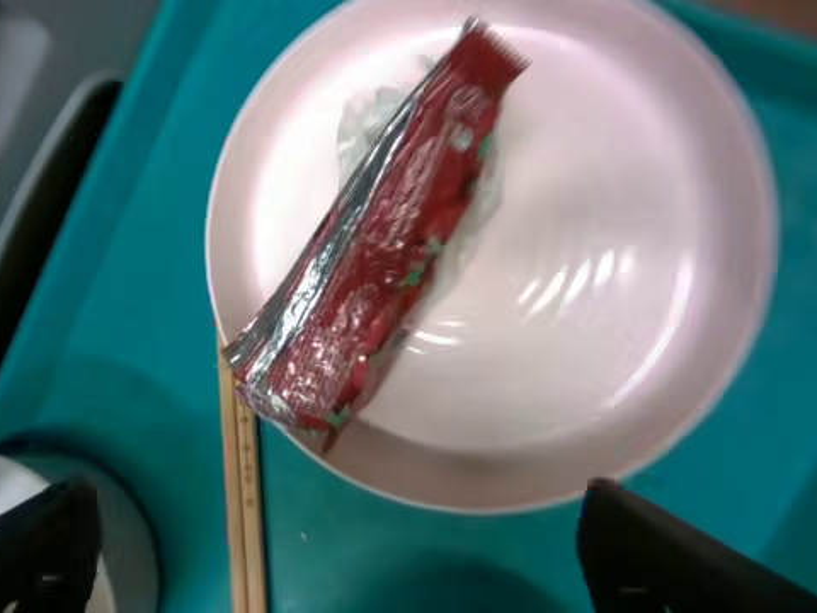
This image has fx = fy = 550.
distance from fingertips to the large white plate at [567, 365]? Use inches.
My estimate: 5.0 inches.

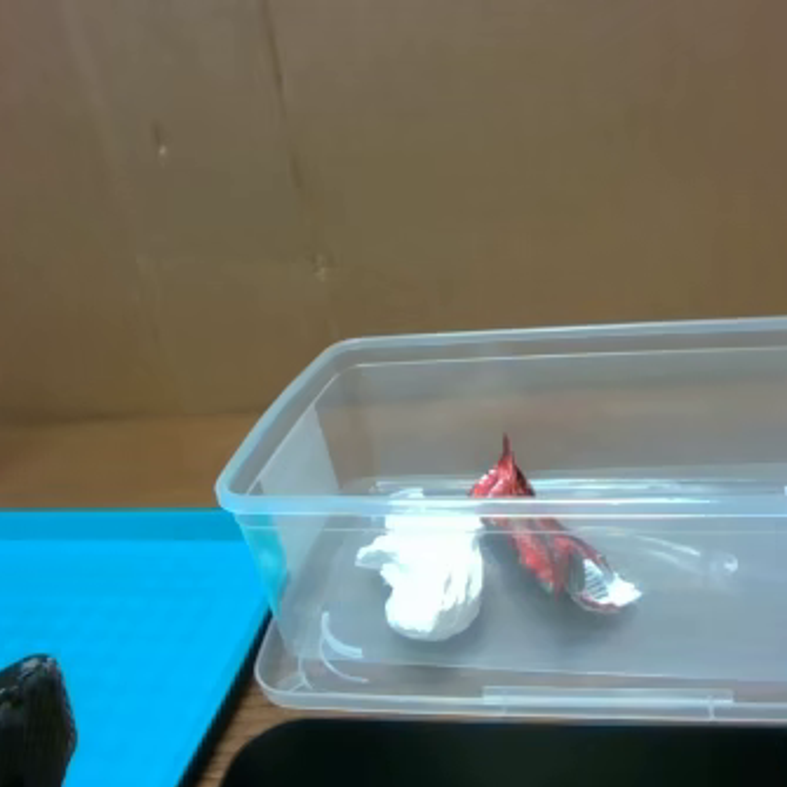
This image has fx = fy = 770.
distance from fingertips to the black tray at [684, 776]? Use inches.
My estimate: 8.3 inches.

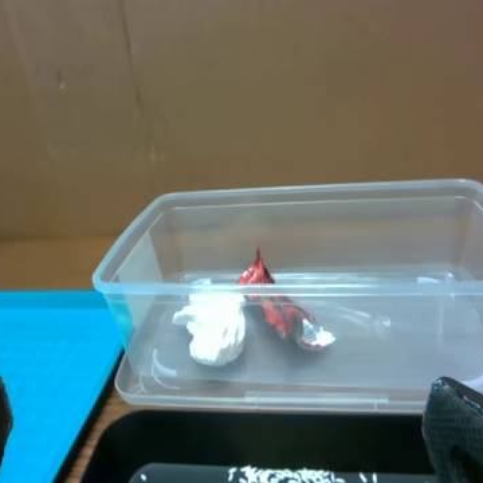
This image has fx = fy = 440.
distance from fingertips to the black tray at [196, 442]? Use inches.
My estimate: 8.3 inches.

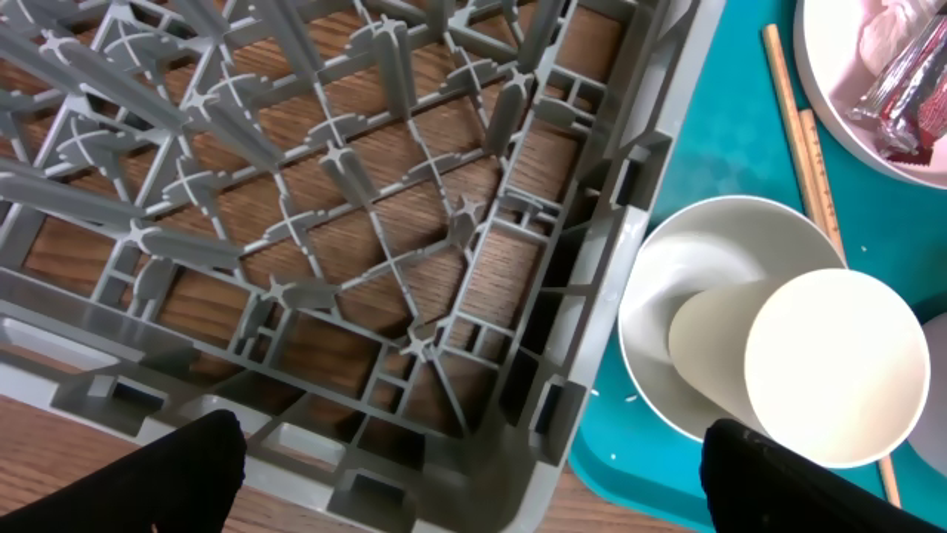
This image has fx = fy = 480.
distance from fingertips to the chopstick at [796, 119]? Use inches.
My estimate: 11.2 inches.

